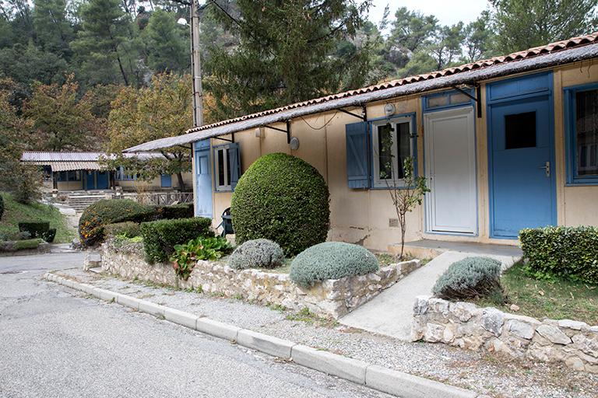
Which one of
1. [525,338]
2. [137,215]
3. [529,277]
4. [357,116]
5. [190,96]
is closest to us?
[525,338]

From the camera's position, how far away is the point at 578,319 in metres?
4.41

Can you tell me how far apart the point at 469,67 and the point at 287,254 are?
14.6 feet

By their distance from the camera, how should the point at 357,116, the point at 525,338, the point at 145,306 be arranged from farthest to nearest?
1. the point at 357,116
2. the point at 145,306
3. the point at 525,338

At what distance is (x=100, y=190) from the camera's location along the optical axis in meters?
41.5

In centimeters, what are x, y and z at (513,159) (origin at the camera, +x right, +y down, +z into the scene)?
(351, -64, 755)

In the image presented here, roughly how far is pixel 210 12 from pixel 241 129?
11566 millimetres

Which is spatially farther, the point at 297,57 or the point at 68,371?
the point at 297,57

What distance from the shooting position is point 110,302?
8.62 m

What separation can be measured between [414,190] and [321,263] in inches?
122

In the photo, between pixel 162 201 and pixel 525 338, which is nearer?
pixel 525 338

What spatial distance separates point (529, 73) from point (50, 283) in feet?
36.6

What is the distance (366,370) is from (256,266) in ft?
11.2

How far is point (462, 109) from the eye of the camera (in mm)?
8180

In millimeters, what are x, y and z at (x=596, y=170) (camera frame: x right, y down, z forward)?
(4376, -418, 6773)

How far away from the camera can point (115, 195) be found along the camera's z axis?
119 ft

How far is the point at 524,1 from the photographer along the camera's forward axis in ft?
67.2

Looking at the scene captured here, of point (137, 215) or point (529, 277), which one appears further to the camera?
point (137, 215)

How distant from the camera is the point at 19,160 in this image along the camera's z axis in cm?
2334

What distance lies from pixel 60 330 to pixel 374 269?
453 cm

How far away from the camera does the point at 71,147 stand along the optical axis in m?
45.2

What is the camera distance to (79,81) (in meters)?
48.9

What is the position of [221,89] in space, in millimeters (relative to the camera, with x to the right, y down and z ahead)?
(-3291, -4680, 19578)
